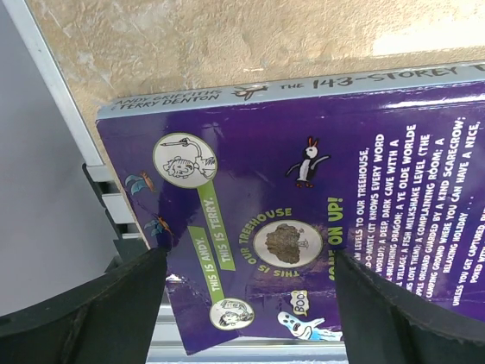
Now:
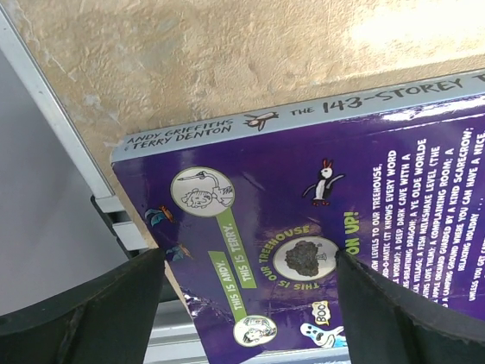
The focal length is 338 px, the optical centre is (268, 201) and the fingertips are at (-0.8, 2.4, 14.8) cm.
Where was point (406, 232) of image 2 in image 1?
[391, 225]
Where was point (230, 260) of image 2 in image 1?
[210, 237]
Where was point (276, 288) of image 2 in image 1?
[255, 272]
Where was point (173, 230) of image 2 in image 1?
[153, 201]
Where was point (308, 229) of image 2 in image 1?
[290, 212]
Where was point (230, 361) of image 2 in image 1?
[205, 343]
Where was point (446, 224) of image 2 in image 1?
[433, 221]
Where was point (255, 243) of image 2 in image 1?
[236, 222]
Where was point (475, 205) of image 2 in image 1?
[465, 204]
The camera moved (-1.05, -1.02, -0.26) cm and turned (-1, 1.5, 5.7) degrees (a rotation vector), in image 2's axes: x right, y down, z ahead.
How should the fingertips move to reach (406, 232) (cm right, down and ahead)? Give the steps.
Match in image 1: (391, 225)
Lens distortion: small
With the camera's turn undone = (391, 225) rotated by (1, -1.5, -5.7) degrees = (382, 207)
Disparity in y = 207 - 232 = -25 px
Pixels from centre = 207 - 201 = 6 px
Depth = (focal length * move down - pixels from centre * move ahead) / disparity = (338 * (-1.02) - 6 * (-0.26)) / (-25) = (-344.76 - (-1.56)) / (-25) = -343.2 / (-25) = 13.7 cm
Right of the camera = (x - centre x) * depth / focal length = (406 - 268) * 13.7 / 338 = 5.6 cm
Down from the camera = (y - centre y) * depth / focal length = (232 - 201) * 13.7 / 338 = 1.3 cm
Offset = (right, down, depth) - fingertips = (5.6, 1.3, 13.7) - (-0.8, 2.4, 14.8) = (6.4, -1.1, -1.1) cm
Would the fingertips close on that exact spot? no
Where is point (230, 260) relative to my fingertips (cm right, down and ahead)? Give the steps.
Match in image 1: (210, 237)
Lens distortion: small
With the camera's turn undone = (210, 237) rotated by (1, -1.5, -5.7) degrees = (205, 237)
Disparity in x = 205 - 230 = -25 px
Pixels from centre = 205 - 268 = -63 px
Depth = (focal length * move right - pixels from centre * move ahead) / disparity = (338 * (-1.05) - (-63) * (-0.26)) / (-25) = (-354.9 - 16.38) / (-25) = -371.28 / (-25) = 14.9 cm
Right of the camera = (x - centre x) * depth / focal length = (230 - 268) * 14.9 / 338 = -1.7 cm
Down from the camera = (y - centre y) * depth / focal length = (260 - 201) * 14.9 / 338 = 2.6 cm
Offset = (right, down, depth) - fingertips = (-1.7, 2.6, 14.9) - (-0.8, 2.4, 14.8) = (-0.9, 0.2, 0.1) cm
Would the fingertips close on that exact spot? yes
